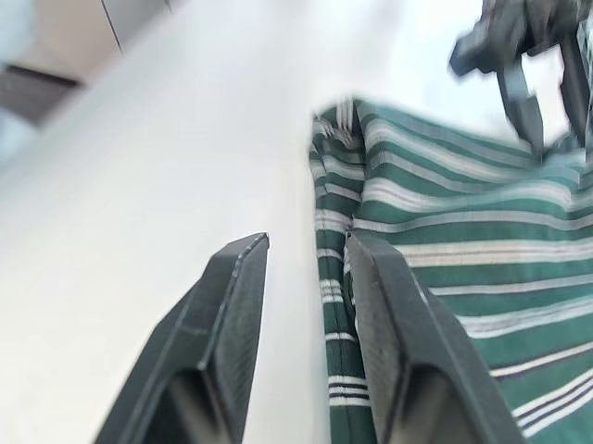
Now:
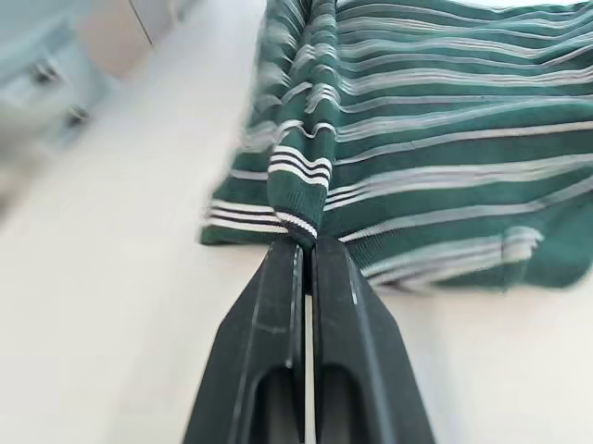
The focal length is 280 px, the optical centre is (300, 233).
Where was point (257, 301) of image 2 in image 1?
on the gripper
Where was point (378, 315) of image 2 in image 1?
on the gripper
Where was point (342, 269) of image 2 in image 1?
on the gripper
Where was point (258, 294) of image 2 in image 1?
on the gripper
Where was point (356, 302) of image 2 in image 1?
on the gripper
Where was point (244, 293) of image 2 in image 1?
on the gripper
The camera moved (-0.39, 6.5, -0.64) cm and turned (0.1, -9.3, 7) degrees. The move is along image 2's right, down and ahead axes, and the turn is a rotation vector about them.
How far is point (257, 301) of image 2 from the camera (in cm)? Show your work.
Match in image 1: it moves with the camera, so can't triangulate
Estimated depth ≈ 6.3 cm
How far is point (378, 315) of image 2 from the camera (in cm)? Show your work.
Match in image 1: it moves with the camera, so can't triangulate
Estimated depth ≈ 6.0 cm
